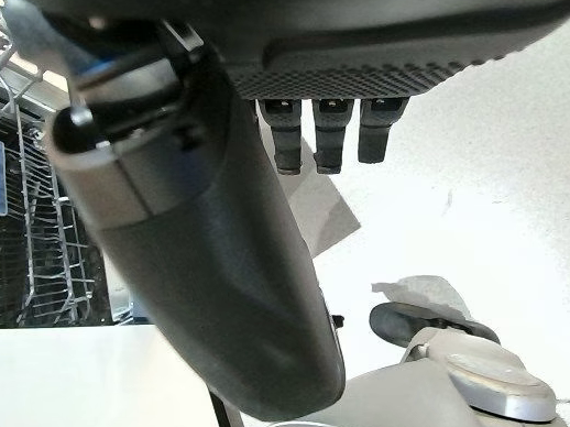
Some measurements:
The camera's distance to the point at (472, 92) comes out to 0.655 m.
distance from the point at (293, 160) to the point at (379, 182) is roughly 0.557 m
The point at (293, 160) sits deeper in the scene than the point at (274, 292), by 0.098 m.
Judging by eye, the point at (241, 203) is 0.061 m from the camera.
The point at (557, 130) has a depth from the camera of 0.576 m.
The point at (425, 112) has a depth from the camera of 0.685 m.
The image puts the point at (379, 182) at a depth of 0.691 m.
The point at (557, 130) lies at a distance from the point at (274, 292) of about 0.718 m.
